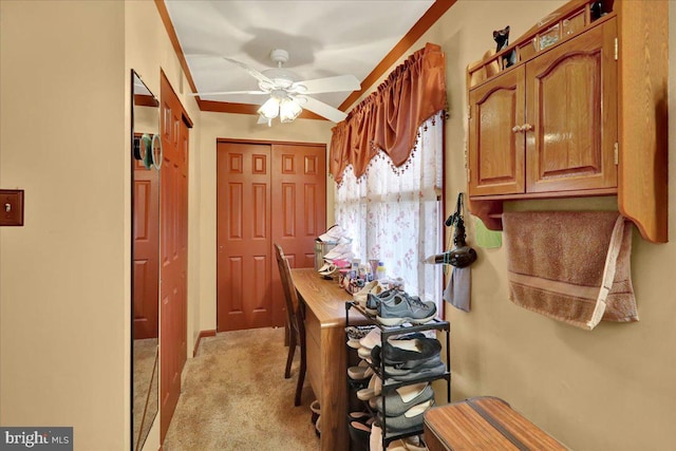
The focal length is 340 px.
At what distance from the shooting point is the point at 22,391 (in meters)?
1.28

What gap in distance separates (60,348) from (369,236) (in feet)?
7.05

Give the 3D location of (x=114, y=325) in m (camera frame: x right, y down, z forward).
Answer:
(-0.87, 0.39, 1.34)

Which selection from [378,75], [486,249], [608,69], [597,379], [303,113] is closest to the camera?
[608,69]

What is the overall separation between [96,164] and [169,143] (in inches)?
36.1

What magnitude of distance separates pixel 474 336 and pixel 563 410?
476mm

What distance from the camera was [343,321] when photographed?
1905 mm

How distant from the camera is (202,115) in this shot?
375cm

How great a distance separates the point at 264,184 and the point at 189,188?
1.02 metres

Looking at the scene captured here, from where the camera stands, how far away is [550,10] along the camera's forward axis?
1247 mm

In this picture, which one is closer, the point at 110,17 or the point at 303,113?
the point at 110,17

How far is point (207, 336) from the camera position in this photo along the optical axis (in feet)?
12.4

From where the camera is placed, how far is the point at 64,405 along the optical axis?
4.30 ft

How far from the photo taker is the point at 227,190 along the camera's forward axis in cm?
390

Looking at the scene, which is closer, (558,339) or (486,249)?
(558,339)

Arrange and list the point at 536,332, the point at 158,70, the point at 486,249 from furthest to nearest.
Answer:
the point at 158,70
the point at 486,249
the point at 536,332

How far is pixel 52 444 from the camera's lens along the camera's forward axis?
51.1 inches

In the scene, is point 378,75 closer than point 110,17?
No

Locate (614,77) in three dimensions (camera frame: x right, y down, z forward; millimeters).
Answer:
(682, -365, 844)

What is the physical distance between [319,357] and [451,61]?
5.91 ft

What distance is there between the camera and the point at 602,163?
874mm

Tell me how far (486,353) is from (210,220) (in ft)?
10.3

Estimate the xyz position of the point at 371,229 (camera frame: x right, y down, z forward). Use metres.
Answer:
(0.28, 0.04, 2.91)
